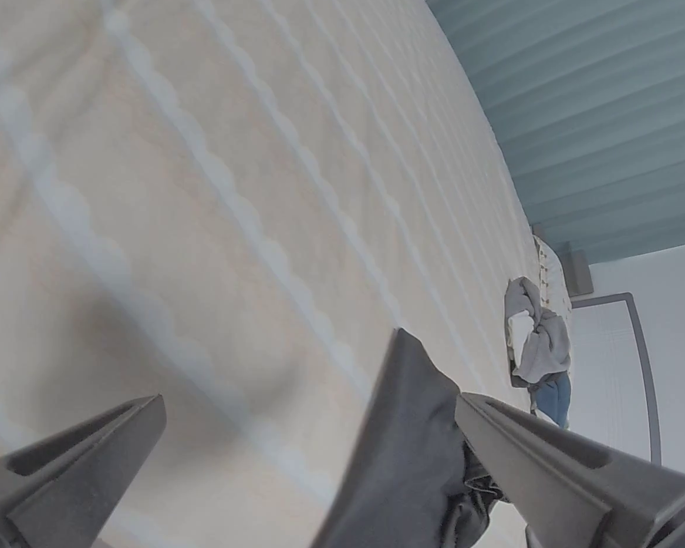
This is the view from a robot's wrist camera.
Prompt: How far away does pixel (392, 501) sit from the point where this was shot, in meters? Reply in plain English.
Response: The estimated depth of pixel (392, 501) from the camera is 0.205 meters.

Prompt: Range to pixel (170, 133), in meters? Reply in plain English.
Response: The distance from the camera to pixel (170, 133) is 0.133 meters.

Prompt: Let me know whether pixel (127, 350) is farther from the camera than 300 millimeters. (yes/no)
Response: no

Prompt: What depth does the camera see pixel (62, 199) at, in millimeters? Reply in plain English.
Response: The camera is separated from pixel (62, 199) by 92 millimeters.

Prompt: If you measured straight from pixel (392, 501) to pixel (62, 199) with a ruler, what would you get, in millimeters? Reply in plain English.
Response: The vector from pixel (392, 501) to pixel (62, 199) has a length of 280 millimeters.

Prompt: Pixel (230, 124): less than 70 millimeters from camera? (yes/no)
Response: no

